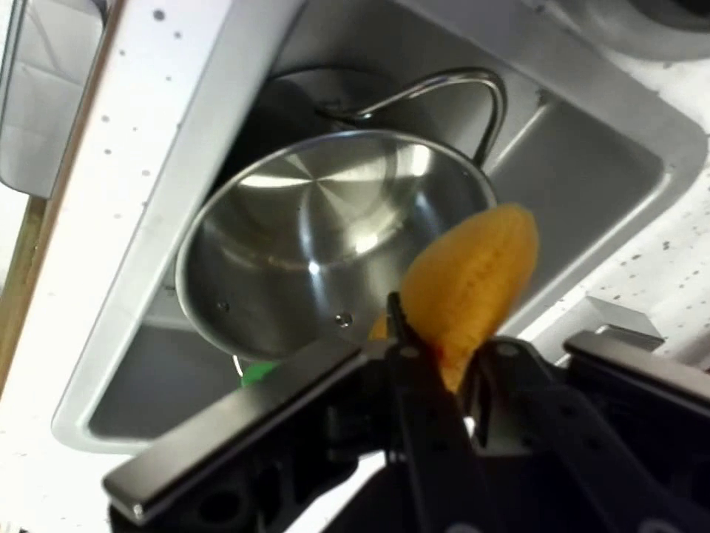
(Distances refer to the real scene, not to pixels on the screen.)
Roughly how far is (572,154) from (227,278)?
14.2 cm

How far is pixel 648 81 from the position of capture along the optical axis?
166 millimetres

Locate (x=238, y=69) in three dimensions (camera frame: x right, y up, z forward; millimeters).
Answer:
(-28, 48, 132)

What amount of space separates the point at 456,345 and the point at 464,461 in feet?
0.173

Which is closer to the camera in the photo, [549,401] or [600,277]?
[549,401]

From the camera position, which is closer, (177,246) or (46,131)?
(177,246)

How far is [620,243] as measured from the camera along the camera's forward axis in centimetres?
21.9

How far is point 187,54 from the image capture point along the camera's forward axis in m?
0.131

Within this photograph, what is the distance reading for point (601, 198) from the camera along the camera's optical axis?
0.668 ft

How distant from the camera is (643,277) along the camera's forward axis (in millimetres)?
247

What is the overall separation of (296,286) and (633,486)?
0.597ft

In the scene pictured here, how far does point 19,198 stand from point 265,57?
78.5 cm

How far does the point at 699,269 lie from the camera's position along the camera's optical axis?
9.89 inches

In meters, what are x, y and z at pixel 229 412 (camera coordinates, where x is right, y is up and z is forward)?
(-0.024, -0.028, 0.102)

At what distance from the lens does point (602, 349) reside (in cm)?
12.8

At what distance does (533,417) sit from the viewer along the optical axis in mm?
97

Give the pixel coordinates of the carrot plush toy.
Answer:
[472, 273]

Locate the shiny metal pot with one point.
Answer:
(322, 229)

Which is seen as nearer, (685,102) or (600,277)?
(685,102)
